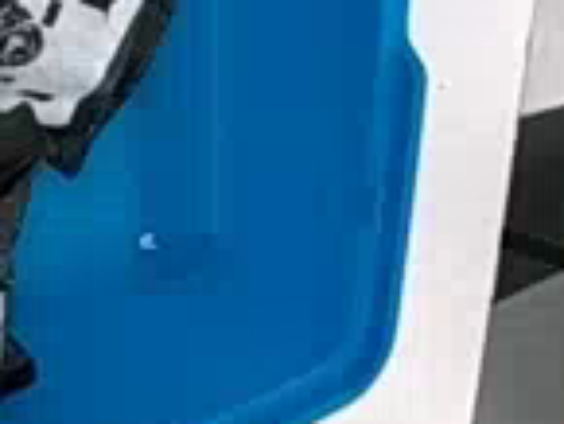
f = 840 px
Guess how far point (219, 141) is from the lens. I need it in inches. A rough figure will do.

roughly 12 inches

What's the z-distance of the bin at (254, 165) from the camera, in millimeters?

roughly 306 millimeters

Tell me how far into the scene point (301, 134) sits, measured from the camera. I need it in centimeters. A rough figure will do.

roughly 29 centimeters

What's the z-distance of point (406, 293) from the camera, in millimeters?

roughly 432 millimeters

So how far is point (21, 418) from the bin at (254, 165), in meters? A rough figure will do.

roughly 0.12 meters

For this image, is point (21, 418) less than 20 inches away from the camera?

yes

